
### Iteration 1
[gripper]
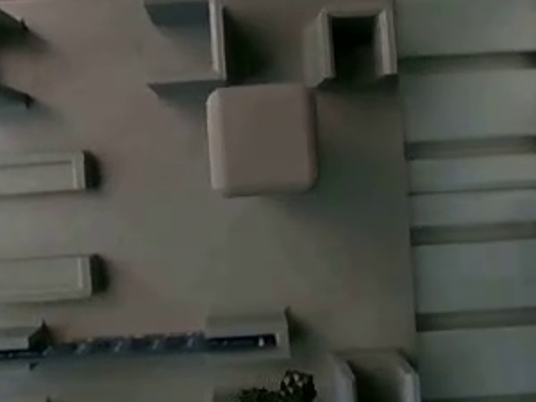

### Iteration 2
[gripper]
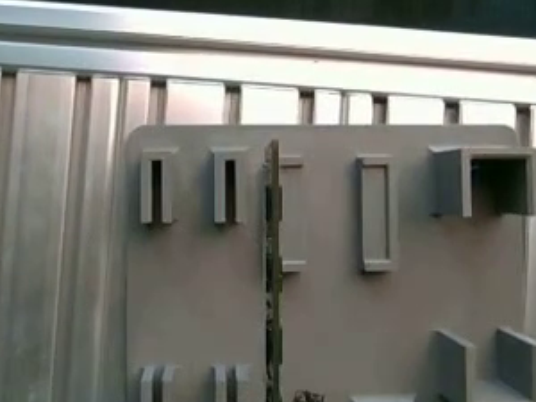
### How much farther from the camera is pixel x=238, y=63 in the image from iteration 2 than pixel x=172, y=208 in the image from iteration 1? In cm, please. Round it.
5 cm

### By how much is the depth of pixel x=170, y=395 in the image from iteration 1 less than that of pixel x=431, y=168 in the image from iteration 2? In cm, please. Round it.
5 cm

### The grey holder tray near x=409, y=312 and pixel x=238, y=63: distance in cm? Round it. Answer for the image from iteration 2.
16 cm

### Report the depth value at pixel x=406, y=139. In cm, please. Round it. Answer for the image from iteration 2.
37 cm

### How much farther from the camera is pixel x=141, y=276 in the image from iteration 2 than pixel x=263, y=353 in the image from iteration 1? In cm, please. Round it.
6 cm

